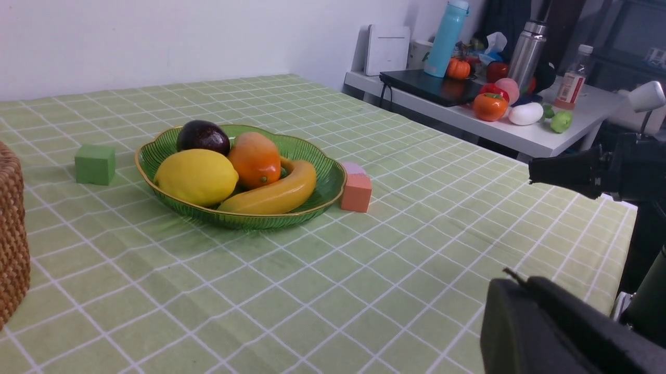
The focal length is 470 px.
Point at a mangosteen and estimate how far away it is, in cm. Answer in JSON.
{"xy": [202, 135], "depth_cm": 56.3}
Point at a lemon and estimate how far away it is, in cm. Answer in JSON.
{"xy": [195, 175], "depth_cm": 49.6}
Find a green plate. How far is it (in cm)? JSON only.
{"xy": [297, 148], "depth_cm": 65.7}
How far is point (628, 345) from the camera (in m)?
0.087
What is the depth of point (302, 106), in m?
0.985
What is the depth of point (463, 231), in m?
0.638
